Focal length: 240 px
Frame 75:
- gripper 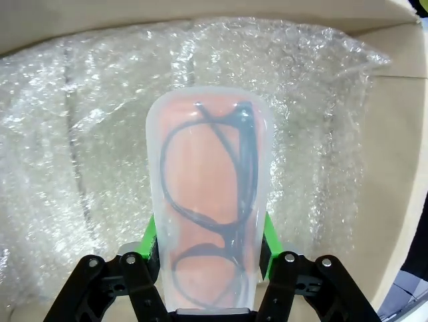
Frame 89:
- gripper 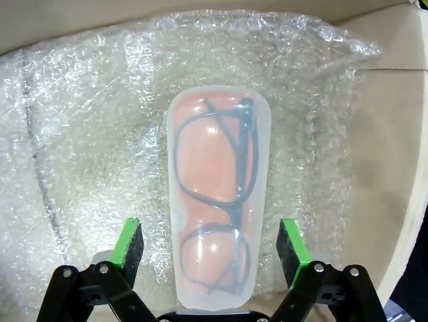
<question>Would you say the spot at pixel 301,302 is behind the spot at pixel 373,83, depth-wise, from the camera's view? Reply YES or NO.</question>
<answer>NO.</answer>
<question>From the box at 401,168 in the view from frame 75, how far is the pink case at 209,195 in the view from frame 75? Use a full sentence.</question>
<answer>Going straight from the box at 401,168 in the view from frame 75 to the pink case at 209,195 in the view from frame 75 covers 0.13 m.</answer>
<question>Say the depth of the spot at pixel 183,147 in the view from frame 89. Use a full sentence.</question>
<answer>The range from the camera to the spot at pixel 183,147 in the view from frame 89 is 0.14 m.</answer>
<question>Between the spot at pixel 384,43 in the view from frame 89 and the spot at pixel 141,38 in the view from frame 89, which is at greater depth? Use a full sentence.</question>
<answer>For the spot at pixel 384,43 in the view from frame 89 versus the spot at pixel 141,38 in the view from frame 89, the deeper object is the spot at pixel 141,38 in the view from frame 89.</answer>
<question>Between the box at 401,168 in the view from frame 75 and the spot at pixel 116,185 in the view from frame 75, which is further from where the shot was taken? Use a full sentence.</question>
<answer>Comparing the spot at pixel 116,185 in the view from frame 75 with the box at 401,168 in the view from frame 75, the object at greater depth is the spot at pixel 116,185 in the view from frame 75.</answer>
